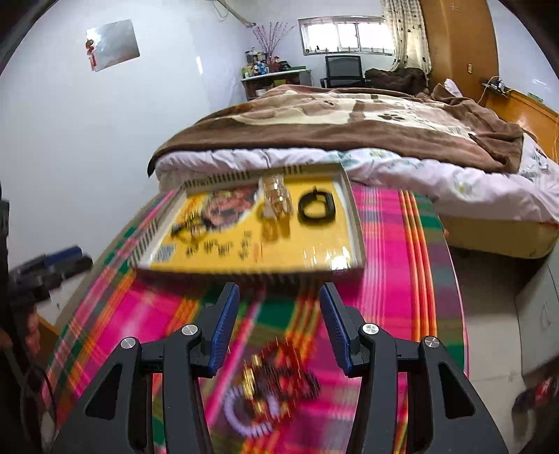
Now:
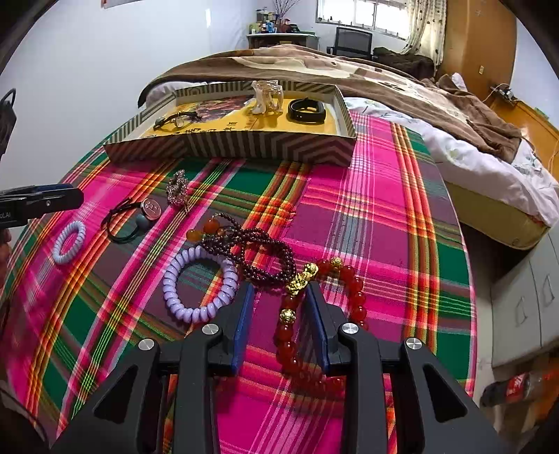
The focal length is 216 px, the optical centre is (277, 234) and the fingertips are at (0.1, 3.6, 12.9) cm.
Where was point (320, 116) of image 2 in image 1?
[330, 216]
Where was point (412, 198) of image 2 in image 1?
[419, 302]
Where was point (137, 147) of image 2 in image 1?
[163, 274]
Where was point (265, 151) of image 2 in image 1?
[283, 279]
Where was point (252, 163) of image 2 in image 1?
[274, 290]
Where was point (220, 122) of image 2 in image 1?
[236, 232]
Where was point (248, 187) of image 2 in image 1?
[275, 321]
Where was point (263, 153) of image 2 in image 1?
[282, 281]
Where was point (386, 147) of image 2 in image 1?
[396, 238]
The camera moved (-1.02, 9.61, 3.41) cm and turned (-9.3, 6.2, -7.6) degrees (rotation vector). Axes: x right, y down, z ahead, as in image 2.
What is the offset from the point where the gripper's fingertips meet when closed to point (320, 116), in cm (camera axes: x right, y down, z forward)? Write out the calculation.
Same point in image 1: (330, 216)
Lens distortion: too large to triangulate
Estimated depth ≈ 26.2 cm
Right of the camera ≈ 5.9 cm
Down from the camera ≈ -16.4 cm
Offset = (right, down, depth) - fingertips = (5.9, -16.4, 26.2) - (0.1, 3.6, 12.9) = (5.8, -20.0, 13.3) cm
If I closed now, would that point be between the fingertips? no
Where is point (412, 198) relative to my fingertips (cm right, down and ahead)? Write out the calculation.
Same point in image 1: (419, 302)
Lens distortion: too large to triangulate
Estimated depth ≈ 18.4 cm
Right of the camera ≈ 13.5 cm
Down from the camera ≈ -3.7 cm
Offset = (right, down, depth) - fingertips = (13.5, -3.7, 18.4) - (0.1, 3.6, 12.9) = (13.4, -7.3, 5.5) cm
If I closed now, would that point be between the fingertips? no
